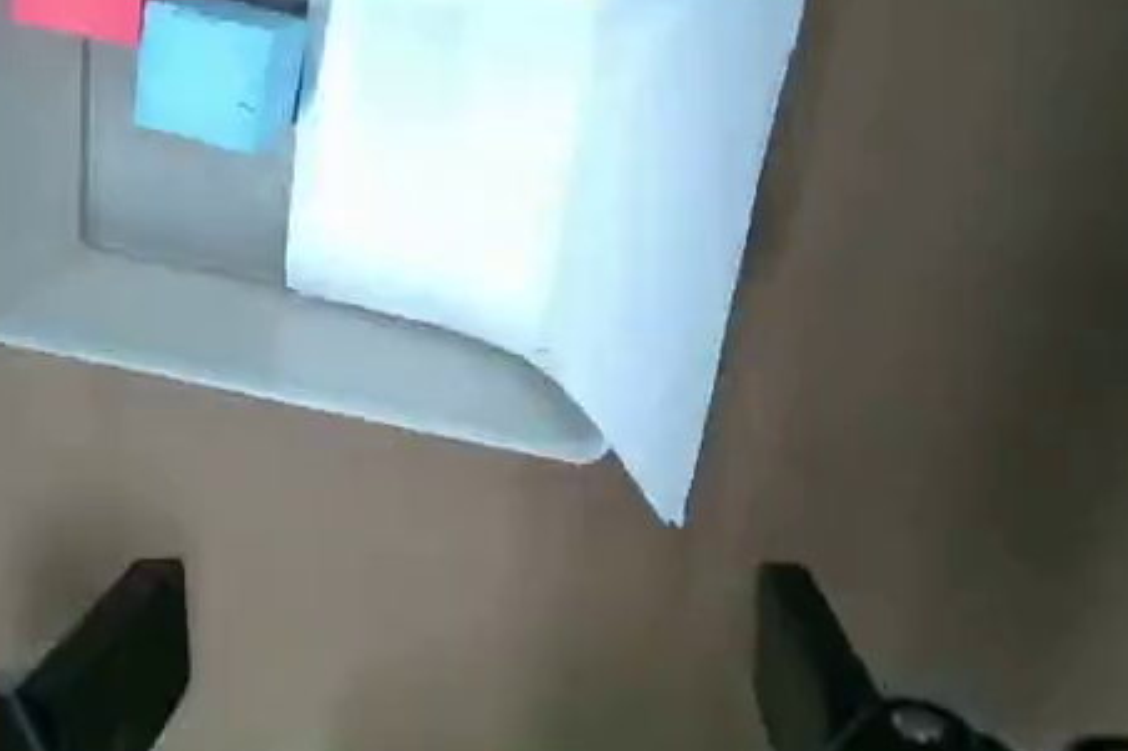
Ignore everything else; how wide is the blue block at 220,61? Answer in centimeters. The physical width of the blue block at 220,61 comes out to 7.4 cm.
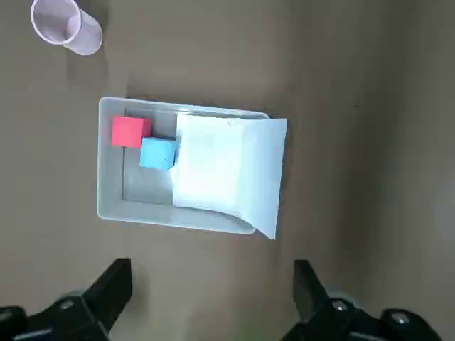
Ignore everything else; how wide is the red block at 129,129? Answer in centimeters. The physical width of the red block at 129,129 comes out to 8.0 cm.
